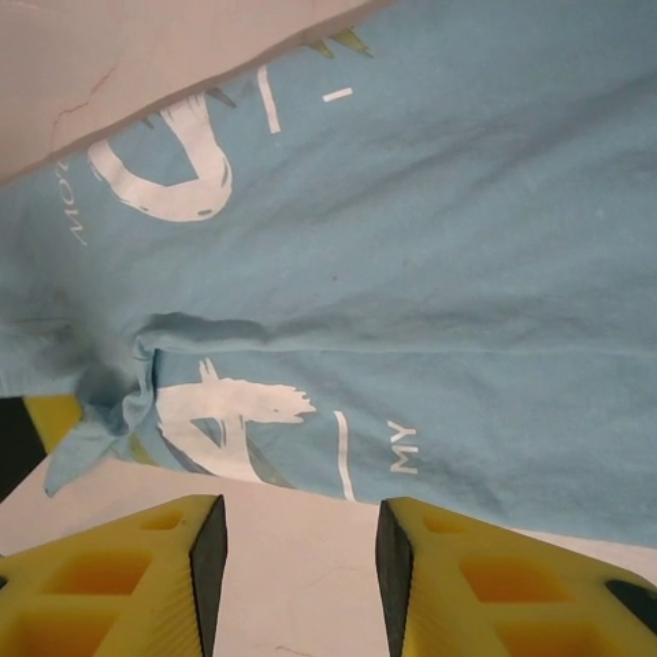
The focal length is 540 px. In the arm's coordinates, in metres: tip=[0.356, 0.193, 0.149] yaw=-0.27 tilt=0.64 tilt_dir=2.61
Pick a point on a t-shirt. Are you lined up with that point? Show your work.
T-shirt: at (475, 274)
Spot straight below the gripper: (513, 332)
Gap right in the image ~ -0.016 m
Gap up in the image ~ 0.019 m
Image right, in the arm's axes = (cos(yaw), sin(yaw)) = (cos(-0.27), sin(-0.27)) = (0.964, -0.267)
Image up, in the arm's axes = (-sin(yaw), cos(yaw)) = (0.267, 0.964)
Move = gap right * image right + gap up * image up = -0.016 * (0.964, -0.267) + 0.019 * (0.267, 0.964) = (-0.010, 0.023) m
New position = tip + move = (0.356, 0.193) + (-0.010, 0.023) = (0.346, 0.216) m
Distance to move = sqrt((-0.010)**2 + 0.023**2) = 0.025 m
Lined up (within 0.02 m)? 0.025 >= 0.02, so no
